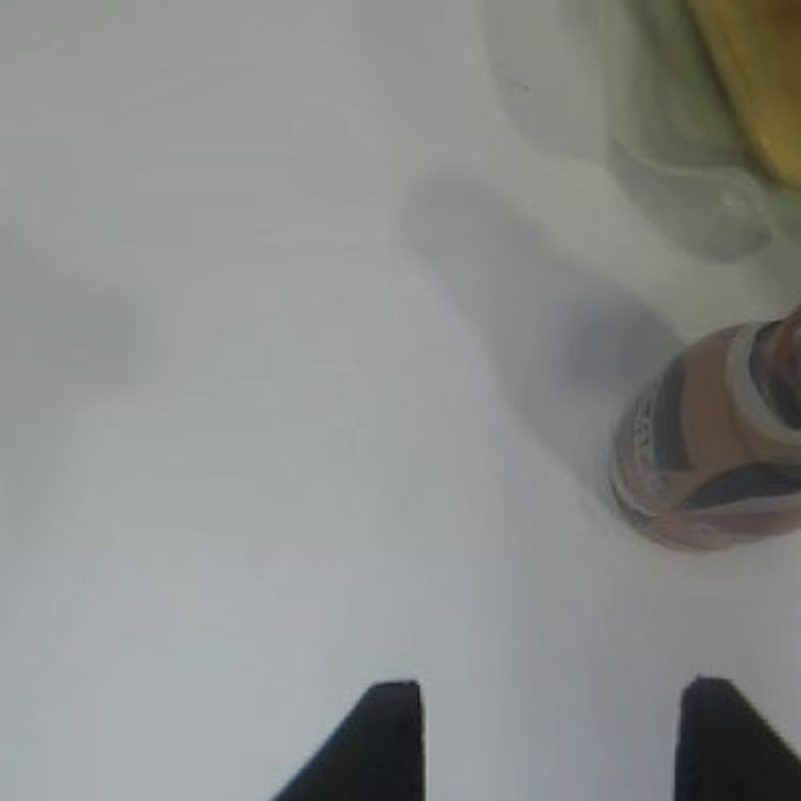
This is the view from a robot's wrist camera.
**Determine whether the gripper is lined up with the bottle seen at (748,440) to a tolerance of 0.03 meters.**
No.

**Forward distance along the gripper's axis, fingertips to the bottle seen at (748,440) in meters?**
Approx. 0.132 meters.

